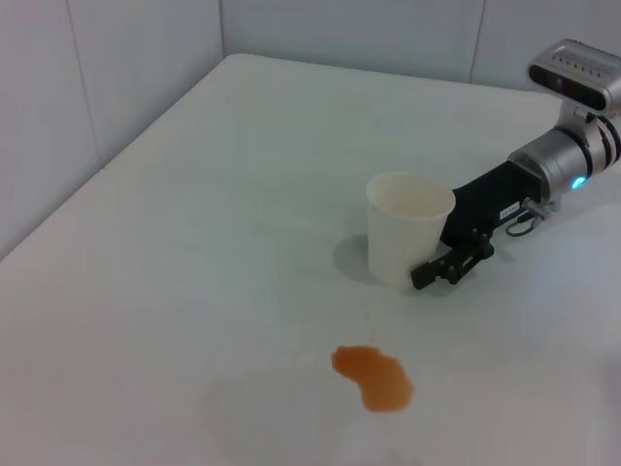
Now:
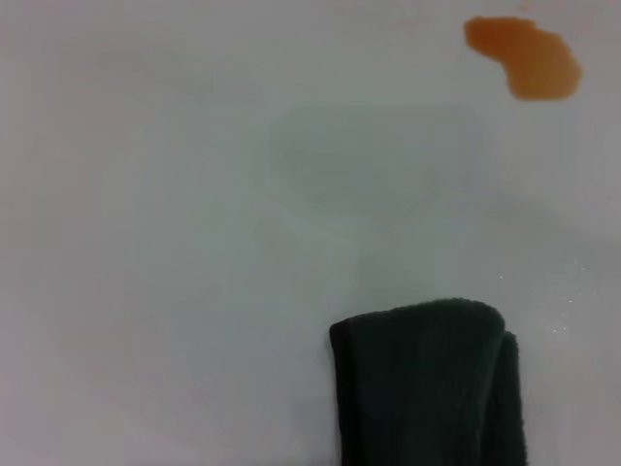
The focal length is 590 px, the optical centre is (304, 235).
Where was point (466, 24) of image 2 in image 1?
[333, 354]
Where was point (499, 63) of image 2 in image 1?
[355, 382]
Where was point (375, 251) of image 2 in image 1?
out of view
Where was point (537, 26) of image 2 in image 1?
[380, 353]
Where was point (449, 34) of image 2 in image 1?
[320, 360]
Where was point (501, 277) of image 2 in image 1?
out of view
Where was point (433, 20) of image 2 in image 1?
[309, 350]
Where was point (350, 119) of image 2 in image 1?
[249, 431]
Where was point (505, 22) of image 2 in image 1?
[358, 351]
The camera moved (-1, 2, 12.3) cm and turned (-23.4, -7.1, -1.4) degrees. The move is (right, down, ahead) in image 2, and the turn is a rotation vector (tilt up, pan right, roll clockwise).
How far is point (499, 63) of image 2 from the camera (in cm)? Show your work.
Match in image 1: (355, 382)
Lens distortion: small
Without the rotation = (355, 382) rotated by (23.4, 7.1, 1.4) degrees = (429, 139)
Disparity in y = 139 - 63 = 76 px
Pixels from centre = 139 - 235 = -96 px
Depth = (focal length · move down - pixels from centre · move ahead) / disparity = (590 · 2 - (-96) · 12.3) / 76 = (1180 - (-1180.8)) / 76 = 2360.8 / 76 = 31.1 cm
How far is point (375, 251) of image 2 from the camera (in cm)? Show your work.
Match in image 1: out of view, so can't triangulate
Estimated depth ≈ 25.8 cm
